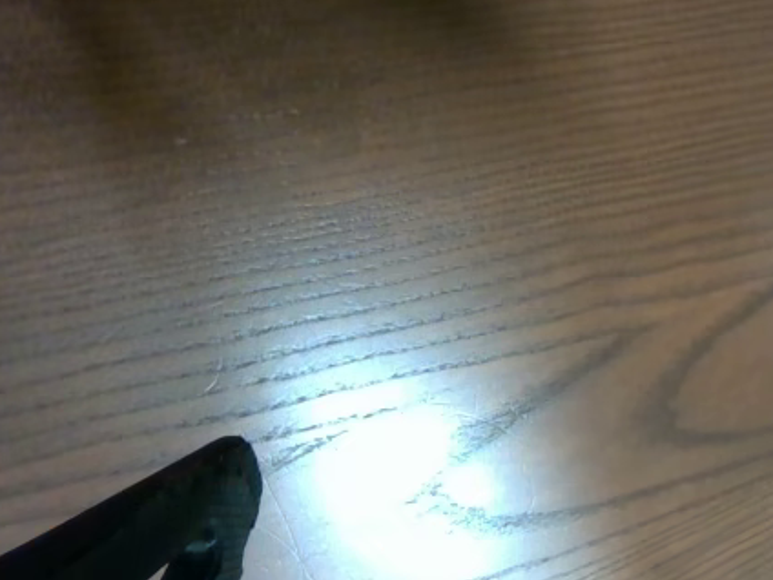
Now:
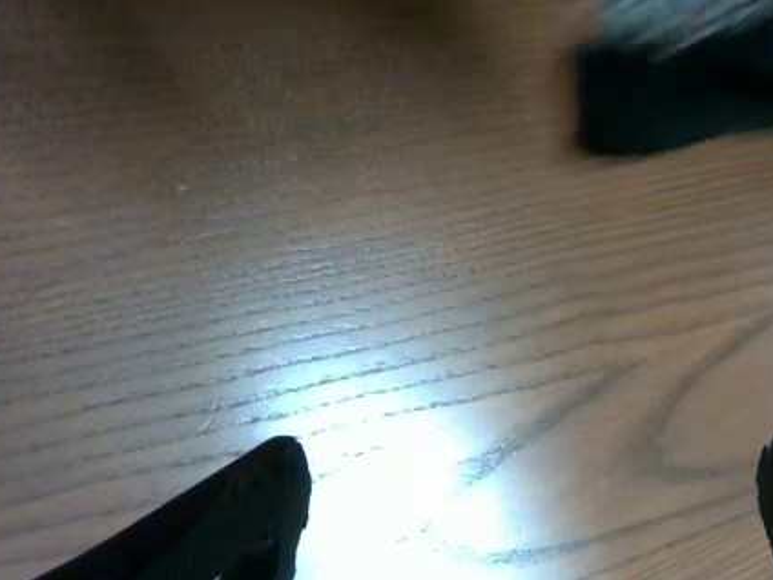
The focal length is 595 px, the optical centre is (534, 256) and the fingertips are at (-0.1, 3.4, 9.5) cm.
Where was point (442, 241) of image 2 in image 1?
[450, 199]
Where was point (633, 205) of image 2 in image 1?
[647, 162]
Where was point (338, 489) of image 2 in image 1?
[345, 451]
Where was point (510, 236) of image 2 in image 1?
[520, 194]
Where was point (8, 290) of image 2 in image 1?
[5, 246]
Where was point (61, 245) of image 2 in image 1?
[57, 199]
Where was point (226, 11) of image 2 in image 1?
out of view
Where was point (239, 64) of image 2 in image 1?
[237, 11]
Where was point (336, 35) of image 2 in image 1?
out of view
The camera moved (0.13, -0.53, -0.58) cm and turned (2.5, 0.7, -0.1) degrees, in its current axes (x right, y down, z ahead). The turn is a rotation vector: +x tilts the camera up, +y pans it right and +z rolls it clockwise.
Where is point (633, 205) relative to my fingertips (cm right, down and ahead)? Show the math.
Same point in image 1: (647, 162)
Lens distortion: small
Without the rotation = (647, 162) rotated by (-2.5, -0.7, 0.1) degrees = (639, 189)
Shift in y = 189 - 205 = -16 px
Pixels from centre = 189 - 256 = -67 px
Depth = (focal length · move down - pixels from centre · move ahead) / shift = (595 · (-0.53) - (-67) · (-0.58)) / (-16) = (-315.35 - 38.86) / (-16) = -354.21 / (-16) = 22.1 cm
Right of the camera = (x - centre x) · depth / focal length = (633 - 534) · 22.1 / 595 = 3.7 cm
Down from the camera = (y - centre y) · depth / focal length = (205 - 256) · 22.1 / 595 = -1.9 cm
Offset = (right, down, depth) - fingertips = (3.7, -1.9, 22.1) - (-0.1, 3.4, 9.5) = (3.8, -5.3, 12.6) cm
Would closing now pinch that exact spot? no
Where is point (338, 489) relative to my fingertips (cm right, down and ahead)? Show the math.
Same point in image 1: (345, 451)
Lens distortion: small
Without the rotation = (345, 451) rotated by (-2.5, -0.7, 0.1) degrees = (334, 481)
Shift in y = 481 - 489 = -8 px, too small to triangulate
Depth by eye ≈ 19.5 cm
Right of the camera = (x - centre x) · depth / focal length = (338 - 534) · 19.5 / 595 = -6.4 cm
Down from the camera = (y - centre y) · depth / focal length = (489 - 256) · 19.5 / 595 = 7.6 cm
Offset = (right, down, depth) - fingertips = (-6.4, 7.6, 19.5) - (-0.1, 3.4, 9.5) = (-6.3, 4.2, 10.0) cm
Would closing now pinch that exact spot? no
